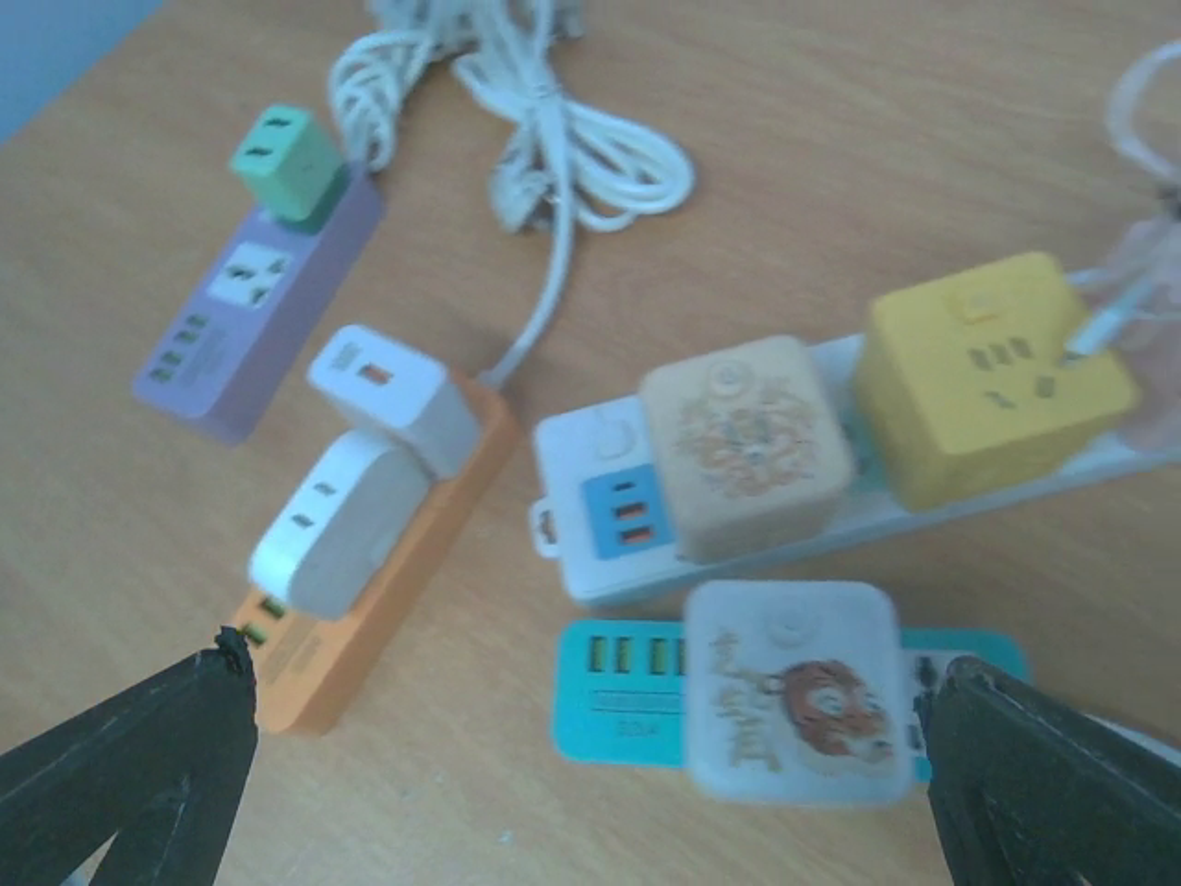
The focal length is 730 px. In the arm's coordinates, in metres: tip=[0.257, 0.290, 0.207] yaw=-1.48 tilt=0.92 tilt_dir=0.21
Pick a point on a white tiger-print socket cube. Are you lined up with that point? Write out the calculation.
White tiger-print socket cube: at (798, 700)
Spot straight below the gripper: (669, 754)
Error right in the image ≈ 0.037 m
Error up in the image ≈ 0.011 m
Image right, in the arm's axes = (cos(yaw), sin(yaw)) = (cos(-1.48), sin(-1.48)) = (0.091, -0.996)
Image up, in the arm's axes = (-sin(yaw), cos(yaw)) = (0.996, 0.091)
Move = error right · image right + error up · image up = 0.037 · (0.091, -0.996) + 0.011 · (0.996, 0.091) = (0.014, -0.036) m
Target = tip + move = (0.257, 0.290) + (0.014, -0.036) = (0.271, 0.254) m
Distance to move = √(0.014² + (-0.036)²) = 0.039 m
Lined up (within 0.02 m)? 0.039 ≥ 0.02, so no
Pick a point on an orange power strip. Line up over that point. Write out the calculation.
Orange power strip: at (314, 663)
Spot straight below the gripper: (669, 754)
Error right in the image ≈ -0.133 m
Error up in the image ≈ 0.032 m
Image right, in the arm's axes = (cos(yaw), sin(yaw)) = (cos(-1.48), sin(-1.48)) = (0.091, -0.996)
Image up, in the arm's axes = (-sin(yaw), cos(yaw)) = (0.996, 0.091)
Move = error right · image right + error up · image up = -0.133 · (0.091, -0.996) + 0.032 · (0.996, 0.091) = (0.020, 0.135) m
Target = tip + move = (0.257, 0.290) + (0.020, 0.135) = (0.277, 0.425) m
Distance to move = √(0.020² + 0.135²) = 0.136 m
Lined up to begin with (within 0.02 m)? 0.136 ≥ 0.02, so no
